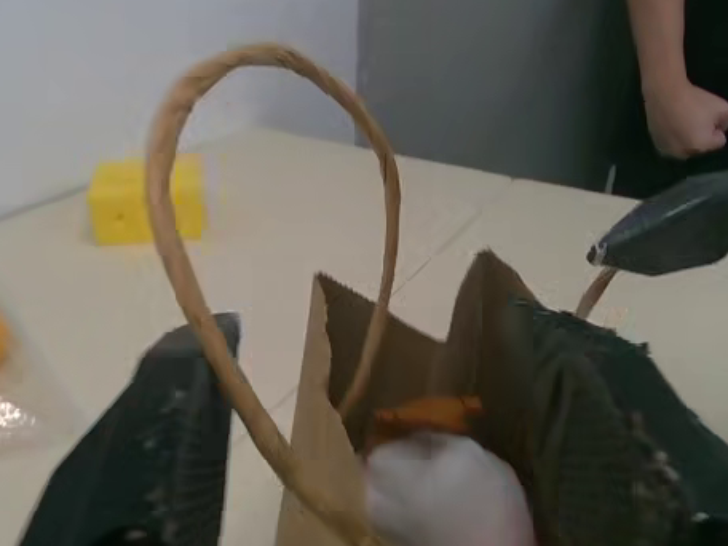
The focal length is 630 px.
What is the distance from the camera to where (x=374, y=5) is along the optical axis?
978mm

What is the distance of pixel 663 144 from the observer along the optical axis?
854 mm

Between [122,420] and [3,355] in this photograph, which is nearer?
[122,420]

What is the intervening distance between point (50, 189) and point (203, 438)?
0.63m

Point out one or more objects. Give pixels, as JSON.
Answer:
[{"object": "white egg-shaped toy", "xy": [449, 513]}]

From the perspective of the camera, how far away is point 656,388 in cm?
7.4

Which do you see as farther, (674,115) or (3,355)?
(674,115)

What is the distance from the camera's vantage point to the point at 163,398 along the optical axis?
0.07 m

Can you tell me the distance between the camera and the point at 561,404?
0.08 m

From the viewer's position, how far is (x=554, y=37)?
920 millimetres

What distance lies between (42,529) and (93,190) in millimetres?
510

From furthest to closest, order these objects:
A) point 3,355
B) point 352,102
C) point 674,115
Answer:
point 674,115
point 3,355
point 352,102

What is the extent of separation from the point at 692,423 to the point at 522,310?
0.103ft

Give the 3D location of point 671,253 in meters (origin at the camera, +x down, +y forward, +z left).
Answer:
(-0.005, 0.173, -0.082)

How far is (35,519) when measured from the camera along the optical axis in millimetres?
62

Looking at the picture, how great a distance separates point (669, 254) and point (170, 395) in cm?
14.7

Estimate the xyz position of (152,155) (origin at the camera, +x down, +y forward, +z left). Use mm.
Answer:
(-14, 74, 25)

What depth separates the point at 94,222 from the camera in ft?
1.72
